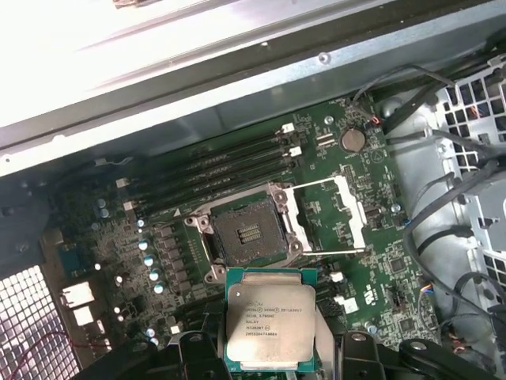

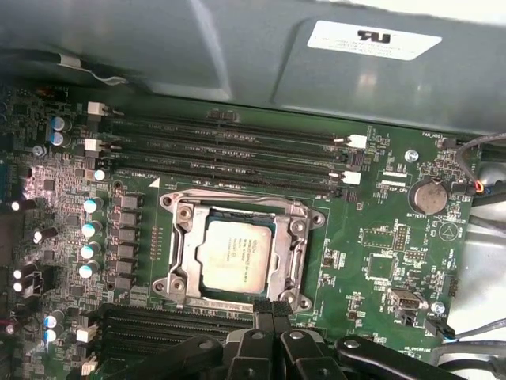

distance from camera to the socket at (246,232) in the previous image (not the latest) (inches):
11.2
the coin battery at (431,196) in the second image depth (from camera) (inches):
7.6
